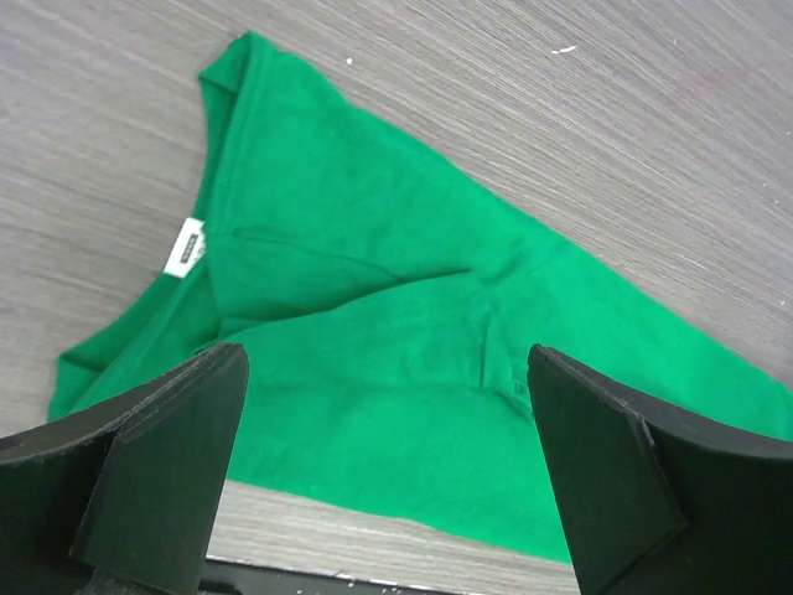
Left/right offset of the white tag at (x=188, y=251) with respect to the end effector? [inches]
Left by 4.0 in.
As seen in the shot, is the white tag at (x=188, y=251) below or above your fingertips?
Above.
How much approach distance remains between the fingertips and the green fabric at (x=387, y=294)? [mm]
103 mm.
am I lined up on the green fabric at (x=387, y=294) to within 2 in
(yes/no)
No.
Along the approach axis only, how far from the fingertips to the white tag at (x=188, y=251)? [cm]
9.8 cm.
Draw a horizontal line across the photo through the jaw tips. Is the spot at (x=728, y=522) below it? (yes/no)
Yes.
